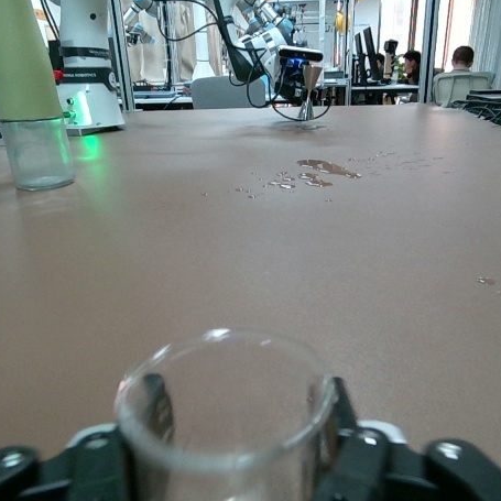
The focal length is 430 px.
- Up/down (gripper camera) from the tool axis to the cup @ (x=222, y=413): down
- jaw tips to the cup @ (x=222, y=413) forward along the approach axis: 0.3 inches
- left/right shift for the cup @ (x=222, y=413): left by 0.4 inches
